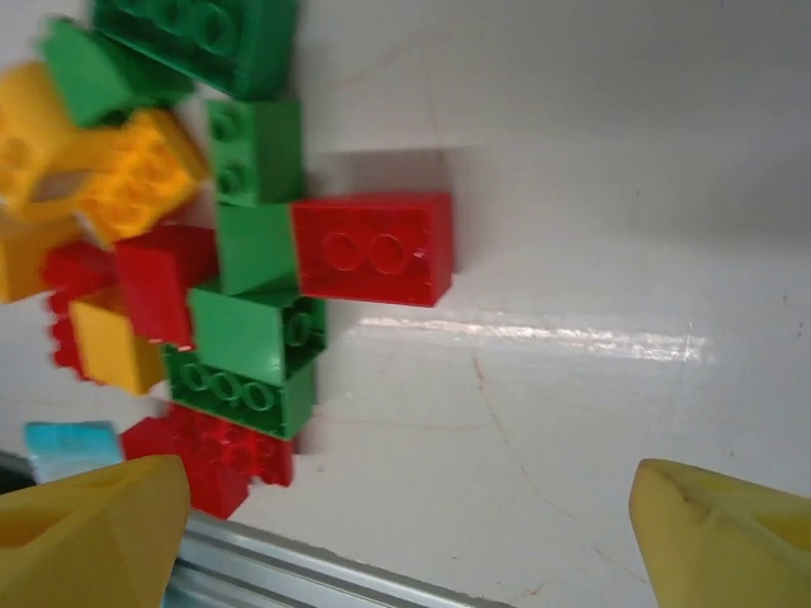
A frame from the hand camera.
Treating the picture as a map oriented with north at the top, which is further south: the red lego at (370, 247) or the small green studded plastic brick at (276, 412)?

the small green studded plastic brick

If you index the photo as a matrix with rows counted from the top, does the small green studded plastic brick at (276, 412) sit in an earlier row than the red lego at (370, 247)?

no

